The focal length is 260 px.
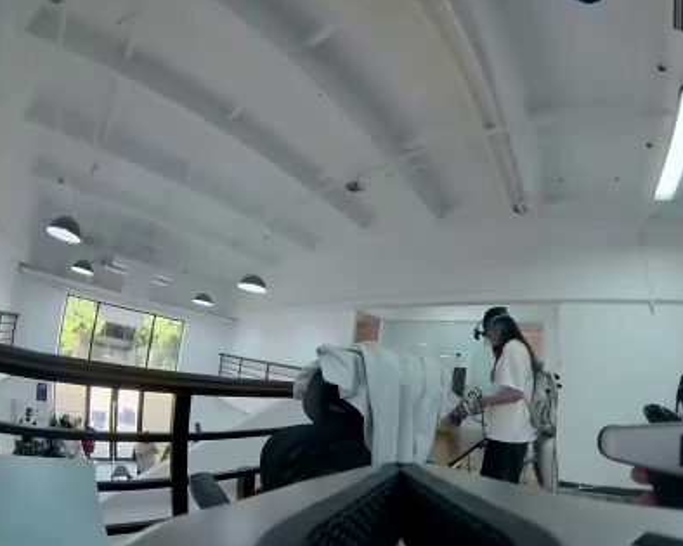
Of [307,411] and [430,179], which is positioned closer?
[307,411]

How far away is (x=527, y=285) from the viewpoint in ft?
8.691

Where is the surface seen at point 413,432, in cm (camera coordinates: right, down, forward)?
(12.8, 30.0, 41.9)

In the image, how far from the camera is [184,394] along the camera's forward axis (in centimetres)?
83.4

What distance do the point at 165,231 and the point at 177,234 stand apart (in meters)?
0.303

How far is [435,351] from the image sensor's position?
5049 mm

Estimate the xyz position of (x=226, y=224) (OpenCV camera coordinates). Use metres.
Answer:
(-2.298, -1.008, 5.301)

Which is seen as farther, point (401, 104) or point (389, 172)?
point (389, 172)

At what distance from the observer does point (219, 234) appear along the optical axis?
5.595m

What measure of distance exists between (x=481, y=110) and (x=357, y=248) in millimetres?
3231

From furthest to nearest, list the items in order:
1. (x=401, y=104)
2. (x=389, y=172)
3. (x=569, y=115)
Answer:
1. (x=389, y=172)
2. (x=401, y=104)
3. (x=569, y=115)

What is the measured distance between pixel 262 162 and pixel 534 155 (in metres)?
3.436

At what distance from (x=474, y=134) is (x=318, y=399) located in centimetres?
282.4

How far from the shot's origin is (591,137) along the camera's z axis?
5.765 ft

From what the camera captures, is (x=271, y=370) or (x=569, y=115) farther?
(x=271, y=370)

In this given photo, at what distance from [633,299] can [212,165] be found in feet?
18.803

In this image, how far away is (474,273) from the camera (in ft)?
10.561

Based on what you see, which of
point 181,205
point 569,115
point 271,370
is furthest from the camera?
point 271,370

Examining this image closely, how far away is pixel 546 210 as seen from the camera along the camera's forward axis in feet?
8.847

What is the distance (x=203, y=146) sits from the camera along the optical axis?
11.812 feet

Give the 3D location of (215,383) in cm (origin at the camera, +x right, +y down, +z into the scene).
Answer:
(-49.2, 39.6, 91.7)

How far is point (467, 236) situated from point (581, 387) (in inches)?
100.79

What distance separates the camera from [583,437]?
1.873 m
